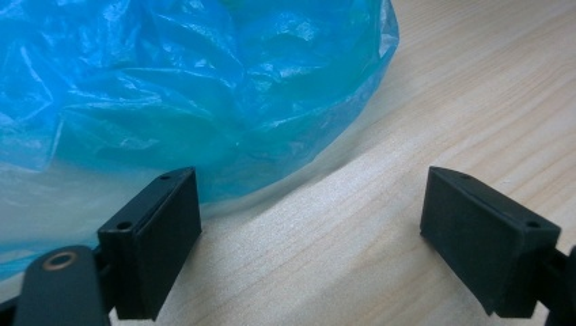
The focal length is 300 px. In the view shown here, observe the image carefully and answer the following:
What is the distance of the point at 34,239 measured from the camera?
0.330ft

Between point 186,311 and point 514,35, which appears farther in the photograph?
point 514,35

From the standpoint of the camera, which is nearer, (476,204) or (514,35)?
(476,204)

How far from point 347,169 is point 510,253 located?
0.07 m

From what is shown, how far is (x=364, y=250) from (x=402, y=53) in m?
0.11

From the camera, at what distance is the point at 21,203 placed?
10.4cm

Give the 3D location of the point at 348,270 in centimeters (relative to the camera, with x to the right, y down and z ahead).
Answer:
(2.0, 3.6, 9.8)

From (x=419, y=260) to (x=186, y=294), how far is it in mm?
78

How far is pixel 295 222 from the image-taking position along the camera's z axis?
0.351 ft

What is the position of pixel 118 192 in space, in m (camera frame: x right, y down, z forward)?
(-0.064, 0.011, 0.110)

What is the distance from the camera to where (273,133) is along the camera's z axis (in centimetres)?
10.2

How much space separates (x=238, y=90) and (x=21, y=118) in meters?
0.07

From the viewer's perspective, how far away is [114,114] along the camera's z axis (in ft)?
0.28

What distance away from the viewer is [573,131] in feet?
0.43

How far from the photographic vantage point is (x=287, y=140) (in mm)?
106

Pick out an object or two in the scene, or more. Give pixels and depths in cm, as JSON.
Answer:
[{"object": "bag", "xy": [169, 82], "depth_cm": 9.0}]

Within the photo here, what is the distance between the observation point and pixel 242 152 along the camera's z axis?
0.10 m

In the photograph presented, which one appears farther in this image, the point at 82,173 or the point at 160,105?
the point at 82,173
